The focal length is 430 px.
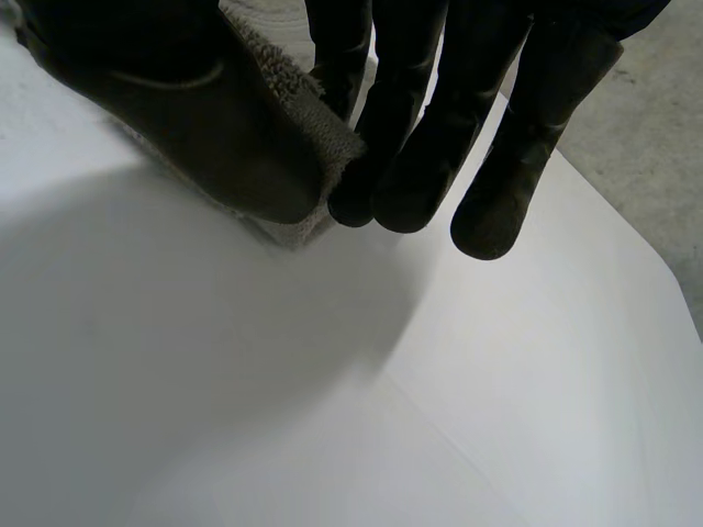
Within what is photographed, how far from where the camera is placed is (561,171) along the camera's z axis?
51.5 cm

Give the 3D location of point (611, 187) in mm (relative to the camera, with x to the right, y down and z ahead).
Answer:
(349, -96, 568)

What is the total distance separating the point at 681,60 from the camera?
486 mm

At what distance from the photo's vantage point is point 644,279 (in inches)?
17.23

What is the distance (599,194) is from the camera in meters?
0.563

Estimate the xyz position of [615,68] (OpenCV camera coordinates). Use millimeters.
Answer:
(322, -230, 515)

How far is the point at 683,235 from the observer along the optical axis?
0.554 m

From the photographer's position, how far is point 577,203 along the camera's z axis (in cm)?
46.3

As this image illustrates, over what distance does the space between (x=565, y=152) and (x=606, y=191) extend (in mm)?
76

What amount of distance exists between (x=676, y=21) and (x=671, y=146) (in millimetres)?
138

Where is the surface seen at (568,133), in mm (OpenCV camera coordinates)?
(290, -166, 564)

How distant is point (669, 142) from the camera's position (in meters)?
0.521

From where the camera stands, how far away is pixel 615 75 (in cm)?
51.8

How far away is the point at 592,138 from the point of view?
55.5 centimetres
